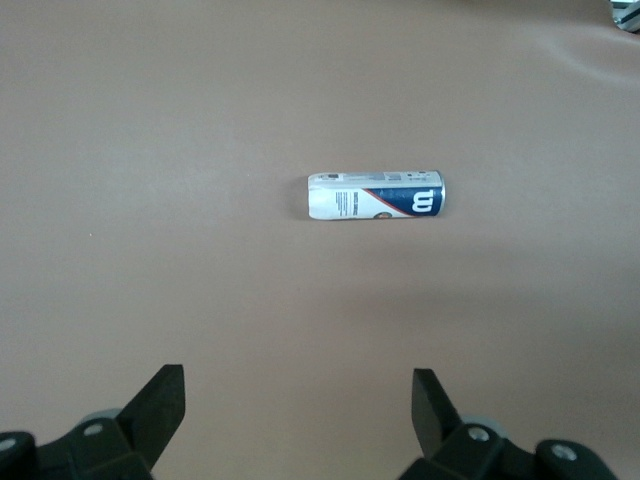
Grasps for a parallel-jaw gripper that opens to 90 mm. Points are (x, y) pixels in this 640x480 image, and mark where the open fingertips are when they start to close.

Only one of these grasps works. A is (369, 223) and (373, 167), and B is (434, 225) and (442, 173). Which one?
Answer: A

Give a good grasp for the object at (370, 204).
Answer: [[374, 167], [375, 223]]

